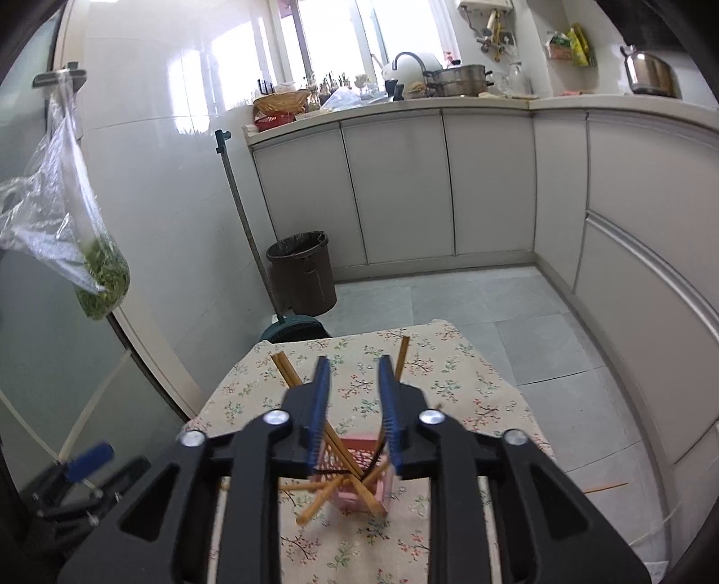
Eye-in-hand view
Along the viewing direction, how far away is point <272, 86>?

That's 117.3 centimeters.

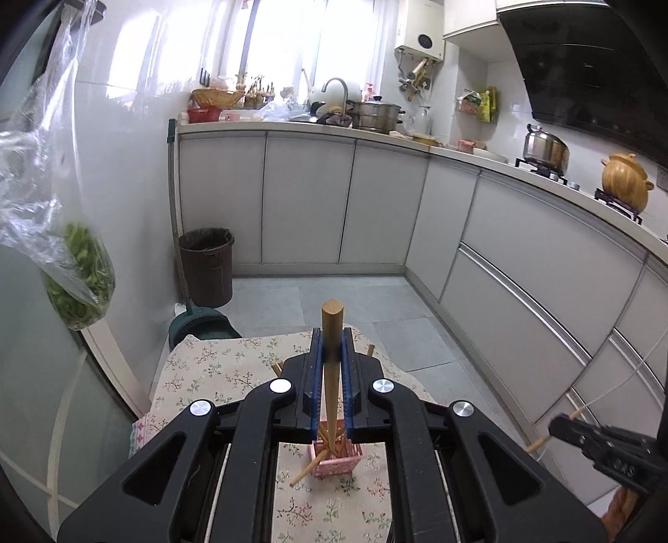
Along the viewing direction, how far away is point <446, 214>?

That's 109.1 centimeters.

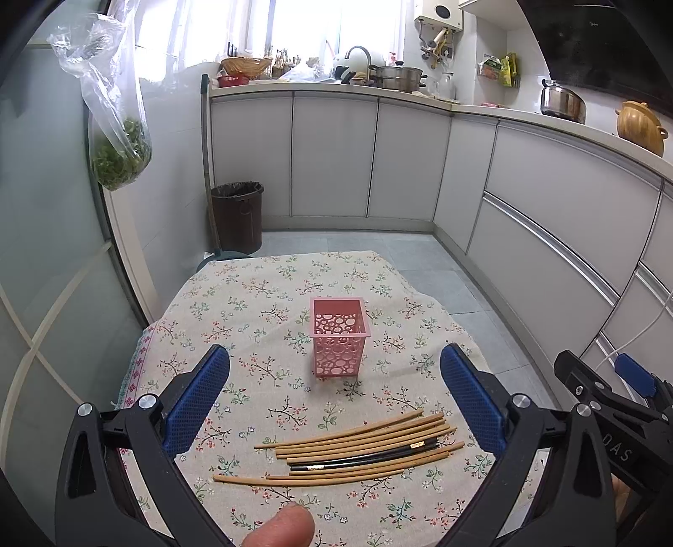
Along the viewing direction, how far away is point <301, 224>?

That's 136.5 centimeters.

